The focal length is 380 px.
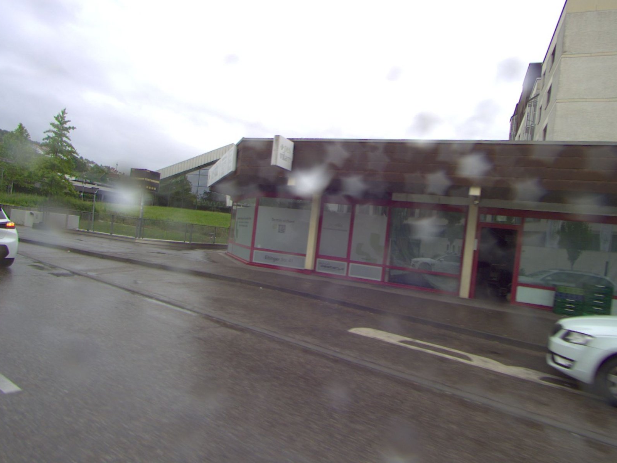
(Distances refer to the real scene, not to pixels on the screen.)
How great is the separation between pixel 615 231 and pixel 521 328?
509 cm

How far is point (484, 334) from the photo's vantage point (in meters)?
6.86

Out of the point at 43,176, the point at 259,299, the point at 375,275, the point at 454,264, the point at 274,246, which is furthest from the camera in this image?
the point at 43,176

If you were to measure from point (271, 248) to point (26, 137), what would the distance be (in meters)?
71.4

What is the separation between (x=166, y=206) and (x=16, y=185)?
24813 millimetres

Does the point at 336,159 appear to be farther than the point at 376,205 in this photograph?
No

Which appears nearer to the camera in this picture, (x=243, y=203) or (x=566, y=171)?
(x=566, y=171)

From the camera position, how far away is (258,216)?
1433 centimetres

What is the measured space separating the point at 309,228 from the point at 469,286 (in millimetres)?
5462

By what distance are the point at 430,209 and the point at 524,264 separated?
10.2 ft

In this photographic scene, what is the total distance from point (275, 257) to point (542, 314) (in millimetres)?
8571

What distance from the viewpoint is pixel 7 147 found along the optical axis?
63.4 meters

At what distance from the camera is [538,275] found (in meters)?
10.6

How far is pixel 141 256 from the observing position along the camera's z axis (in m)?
12.8

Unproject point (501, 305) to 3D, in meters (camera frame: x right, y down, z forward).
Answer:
(5.40, 1.99, 10.39)

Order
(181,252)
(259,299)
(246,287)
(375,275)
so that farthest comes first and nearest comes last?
(181,252) > (375,275) > (246,287) > (259,299)

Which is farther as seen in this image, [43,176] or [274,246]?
[43,176]

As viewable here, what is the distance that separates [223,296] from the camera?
818 cm

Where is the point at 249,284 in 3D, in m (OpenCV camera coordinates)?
(-1.52, 1.31, 9.92)

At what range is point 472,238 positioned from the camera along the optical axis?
11.1m

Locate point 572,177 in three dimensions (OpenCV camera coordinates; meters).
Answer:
(6.01, -1.18, 8.47)

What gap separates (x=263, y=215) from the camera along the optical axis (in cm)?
1414

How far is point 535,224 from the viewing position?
1076 centimetres
